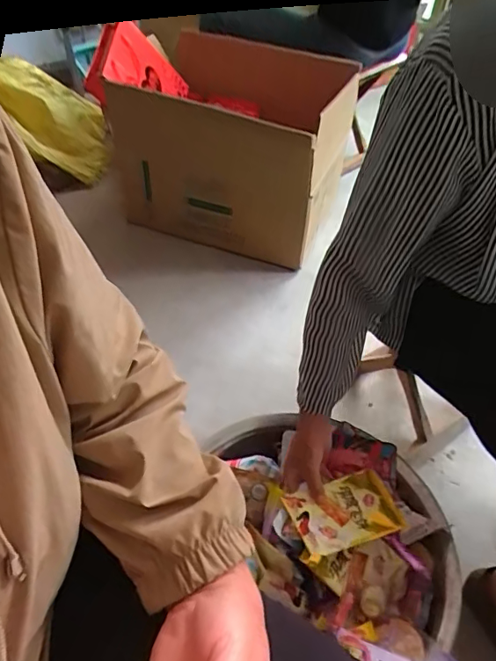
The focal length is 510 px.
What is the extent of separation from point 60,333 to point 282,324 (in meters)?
0.977

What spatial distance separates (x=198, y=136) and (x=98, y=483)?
1.049 metres

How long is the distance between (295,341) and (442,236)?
60.4cm

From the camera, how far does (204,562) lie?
14.11 inches

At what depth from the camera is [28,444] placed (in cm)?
28.2

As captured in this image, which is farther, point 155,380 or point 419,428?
point 419,428

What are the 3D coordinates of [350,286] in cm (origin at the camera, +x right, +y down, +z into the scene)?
(14.1, -6.1, 70.3)

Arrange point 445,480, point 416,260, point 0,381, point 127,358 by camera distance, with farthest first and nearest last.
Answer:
point 445,480 → point 416,260 → point 127,358 → point 0,381

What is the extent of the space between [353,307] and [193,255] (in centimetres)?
88.7

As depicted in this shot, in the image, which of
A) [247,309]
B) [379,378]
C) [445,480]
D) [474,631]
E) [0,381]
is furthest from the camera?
[247,309]

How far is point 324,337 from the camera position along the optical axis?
0.728 metres

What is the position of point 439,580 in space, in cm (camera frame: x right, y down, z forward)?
(28.1, 36.8, 74.9)

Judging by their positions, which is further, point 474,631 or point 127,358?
point 474,631

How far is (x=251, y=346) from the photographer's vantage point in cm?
129.1

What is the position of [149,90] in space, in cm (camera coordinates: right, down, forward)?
(-24.5, -59.3, 126.0)

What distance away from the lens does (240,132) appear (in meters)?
1.175

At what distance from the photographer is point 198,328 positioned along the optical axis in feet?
4.521

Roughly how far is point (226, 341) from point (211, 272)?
25.3cm

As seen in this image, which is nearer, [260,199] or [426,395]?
[426,395]

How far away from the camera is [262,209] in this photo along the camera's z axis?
1.306 m

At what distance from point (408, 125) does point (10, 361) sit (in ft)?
2.075

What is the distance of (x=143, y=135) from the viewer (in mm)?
1318

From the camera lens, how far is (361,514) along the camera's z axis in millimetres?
737
